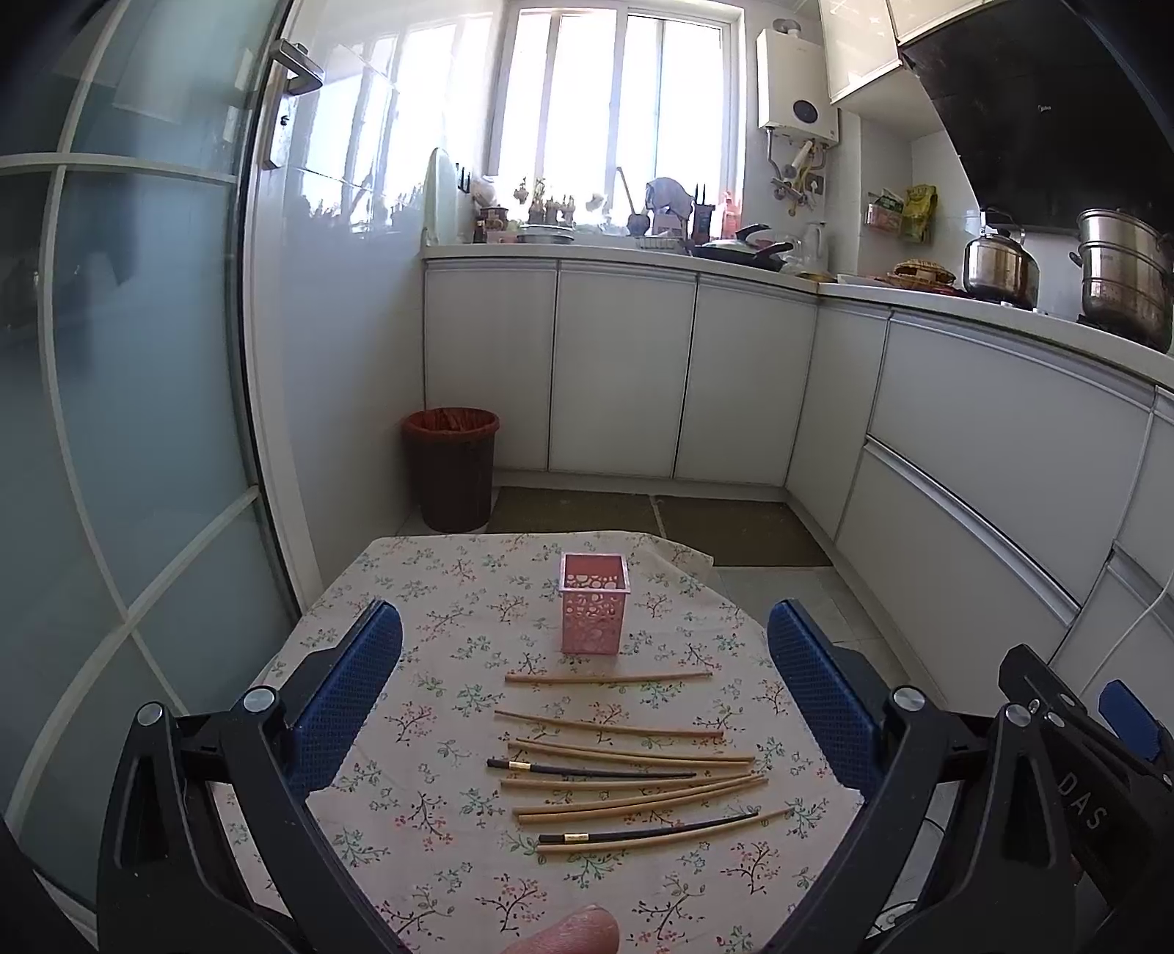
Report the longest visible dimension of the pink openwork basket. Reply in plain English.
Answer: 121 mm, roughly.
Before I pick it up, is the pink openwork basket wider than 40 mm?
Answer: Yes
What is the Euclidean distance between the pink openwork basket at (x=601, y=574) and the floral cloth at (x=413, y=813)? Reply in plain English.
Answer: approx 348 mm
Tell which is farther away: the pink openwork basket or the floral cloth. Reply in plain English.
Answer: The more distant is the pink openwork basket.
